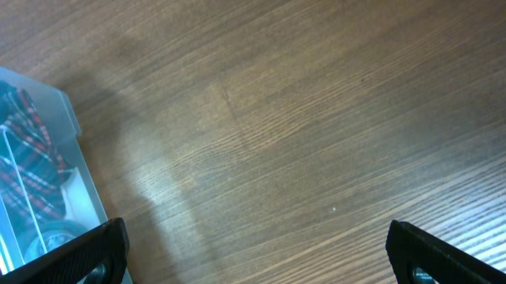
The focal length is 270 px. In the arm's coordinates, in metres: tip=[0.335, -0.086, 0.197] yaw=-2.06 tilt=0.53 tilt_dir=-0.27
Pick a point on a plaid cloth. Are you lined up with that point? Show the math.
Plaid cloth: at (45, 170)
Going straight down, the gripper lands at: (287, 181)
Offset right in the image: about -0.250 m
Offset up in the image: about 0.010 m
Image right, in the arm's axes = (cos(yaw), sin(yaw)) = (cos(-2.06), sin(-2.06)) = (-0.470, -0.883)
Image up, in the arm's axes = (-sin(yaw), cos(yaw)) = (0.883, -0.470)
Move = offset right * image right + offset up * image up = -0.250 * (-0.470, -0.883) + 0.010 * (0.883, -0.470) = (0.126, 0.216) m
Goal = tip + move = (0.335, -0.086) + (0.126, 0.216) = (0.461, 0.130) m
Distance to move = sqrt(0.126^2 + 0.216^2) = 0.250 m
Lined up (within 0.02 m)? 0.250 >= 0.02, so no
